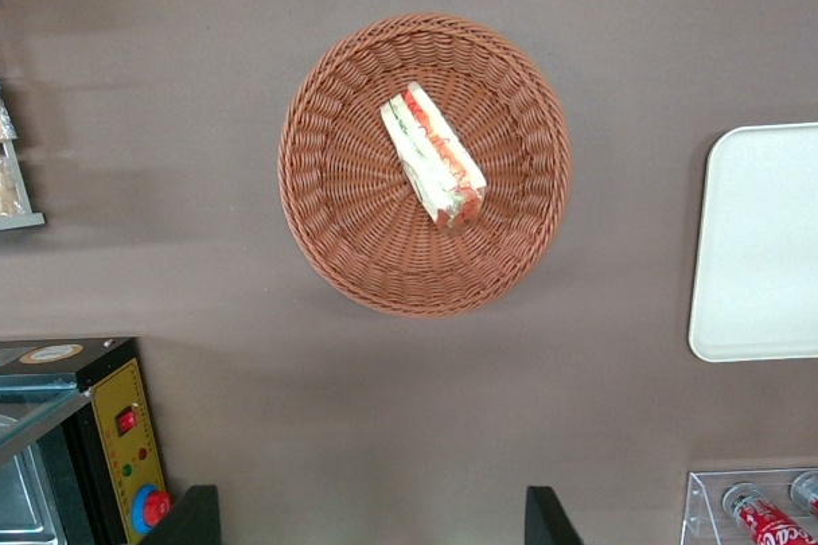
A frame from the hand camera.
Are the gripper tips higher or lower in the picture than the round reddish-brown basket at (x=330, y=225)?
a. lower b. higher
a
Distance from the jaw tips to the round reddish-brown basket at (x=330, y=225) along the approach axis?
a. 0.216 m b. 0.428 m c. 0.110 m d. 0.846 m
b
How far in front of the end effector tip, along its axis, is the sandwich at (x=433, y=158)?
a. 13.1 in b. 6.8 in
a
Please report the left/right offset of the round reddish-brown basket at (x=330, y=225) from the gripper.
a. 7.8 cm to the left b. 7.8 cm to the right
a
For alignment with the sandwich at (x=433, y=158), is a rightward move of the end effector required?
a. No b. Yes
b
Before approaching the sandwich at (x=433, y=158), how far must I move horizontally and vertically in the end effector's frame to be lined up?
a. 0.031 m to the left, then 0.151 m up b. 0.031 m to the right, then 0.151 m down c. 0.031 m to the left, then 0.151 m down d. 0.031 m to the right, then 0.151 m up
d
